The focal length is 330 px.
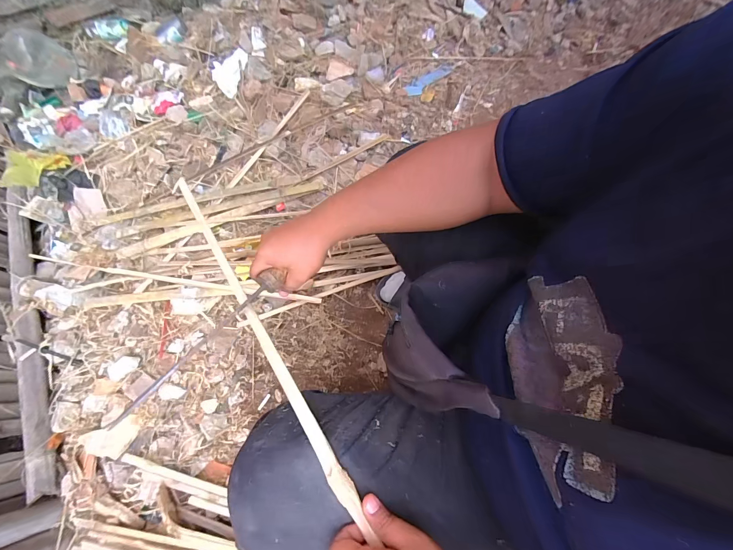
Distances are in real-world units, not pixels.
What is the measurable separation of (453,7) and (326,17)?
1.395ft

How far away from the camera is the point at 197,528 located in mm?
635

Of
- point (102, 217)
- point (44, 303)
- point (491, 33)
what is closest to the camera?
point (44, 303)

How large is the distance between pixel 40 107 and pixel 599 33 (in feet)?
6.161

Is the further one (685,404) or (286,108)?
(286,108)

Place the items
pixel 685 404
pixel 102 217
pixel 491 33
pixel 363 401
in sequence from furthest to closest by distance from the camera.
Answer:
pixel 491 33
pixel 102 217
pixel 363 401
pixel 685 404

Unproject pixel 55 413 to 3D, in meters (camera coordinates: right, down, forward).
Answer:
(-0.659, 0.294, 0.689)

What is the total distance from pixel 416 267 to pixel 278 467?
0.311 m

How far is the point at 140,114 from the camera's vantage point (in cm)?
102.8

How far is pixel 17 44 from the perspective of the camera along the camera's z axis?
103.2 centimetres

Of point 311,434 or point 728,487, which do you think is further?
point 311,434

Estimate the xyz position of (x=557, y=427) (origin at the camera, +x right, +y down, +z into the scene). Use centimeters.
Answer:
(12.3, 9.8, 20.9)

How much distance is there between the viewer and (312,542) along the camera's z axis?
323 mm

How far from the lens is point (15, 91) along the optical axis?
1030 millimetres

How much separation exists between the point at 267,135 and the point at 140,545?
3.289ft

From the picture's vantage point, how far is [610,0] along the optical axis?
1174mm

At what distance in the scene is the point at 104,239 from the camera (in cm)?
89.4

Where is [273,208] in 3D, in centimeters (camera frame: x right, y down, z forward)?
(-26.1, -18.5, 91.2)

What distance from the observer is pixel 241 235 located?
888 mm

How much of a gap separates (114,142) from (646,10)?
183.1 centimetres

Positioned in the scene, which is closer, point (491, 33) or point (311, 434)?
point (311, 434)

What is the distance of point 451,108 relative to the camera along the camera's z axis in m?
1.024

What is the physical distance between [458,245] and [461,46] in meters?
0.982
